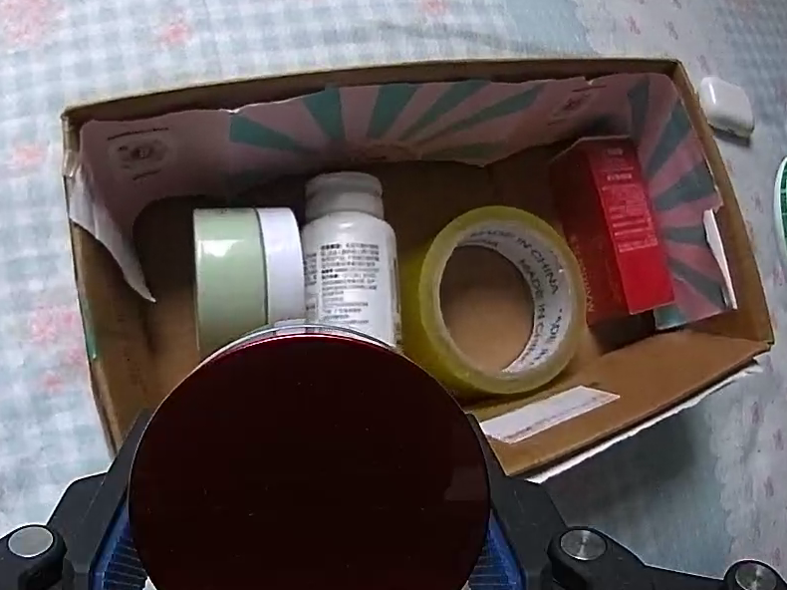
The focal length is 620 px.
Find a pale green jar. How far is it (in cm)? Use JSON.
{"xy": [233, 262], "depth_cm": 25.7}
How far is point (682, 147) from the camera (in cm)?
30.1
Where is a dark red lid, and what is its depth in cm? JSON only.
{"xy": [310, 498], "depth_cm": 8.7}
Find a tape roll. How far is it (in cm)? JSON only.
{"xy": [494, 288], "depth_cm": 34.6}
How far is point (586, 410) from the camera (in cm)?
26.1
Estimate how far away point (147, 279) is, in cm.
30.4
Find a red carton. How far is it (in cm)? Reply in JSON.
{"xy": [620, 229], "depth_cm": 32.6}
